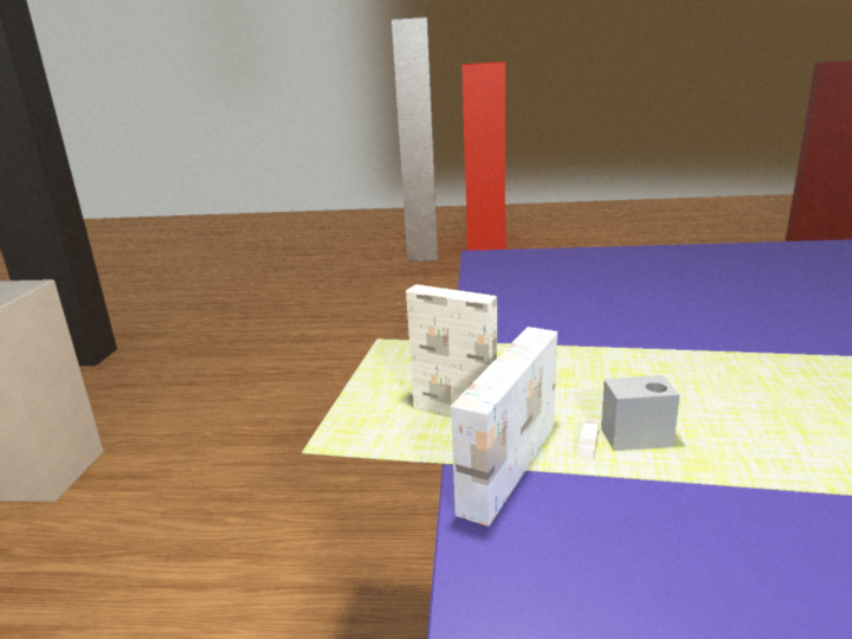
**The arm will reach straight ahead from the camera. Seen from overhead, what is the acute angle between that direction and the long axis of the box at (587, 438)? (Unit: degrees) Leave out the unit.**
20

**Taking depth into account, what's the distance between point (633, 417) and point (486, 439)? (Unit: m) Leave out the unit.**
0.193

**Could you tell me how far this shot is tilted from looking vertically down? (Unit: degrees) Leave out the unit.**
68

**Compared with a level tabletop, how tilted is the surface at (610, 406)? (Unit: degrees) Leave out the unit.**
90

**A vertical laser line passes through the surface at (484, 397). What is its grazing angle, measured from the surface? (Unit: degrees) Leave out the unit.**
90

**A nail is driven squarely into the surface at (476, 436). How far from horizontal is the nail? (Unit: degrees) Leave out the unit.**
0

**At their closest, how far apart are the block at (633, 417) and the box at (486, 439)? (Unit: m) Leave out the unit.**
0.049

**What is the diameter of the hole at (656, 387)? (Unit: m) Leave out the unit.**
0.021

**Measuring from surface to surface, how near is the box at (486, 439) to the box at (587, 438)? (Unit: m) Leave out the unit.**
0.031

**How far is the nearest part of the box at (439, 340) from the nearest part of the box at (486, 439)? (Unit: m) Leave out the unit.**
0.030

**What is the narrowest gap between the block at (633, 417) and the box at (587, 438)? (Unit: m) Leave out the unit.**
0.004

